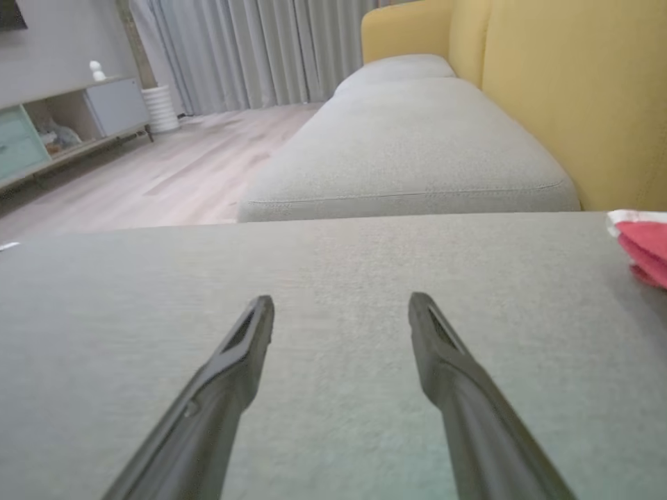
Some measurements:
Estimate depth: pixel (634, 128). In inches, please. Number only. -> 17.3
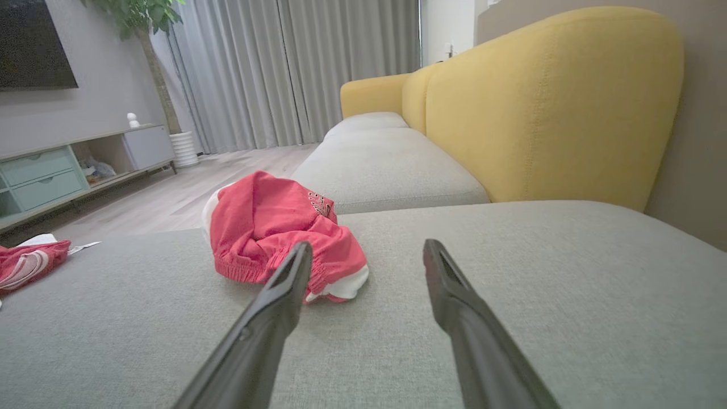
Estimate depth: pixel (182, 313). In inches, please. Number only. -> 11.0
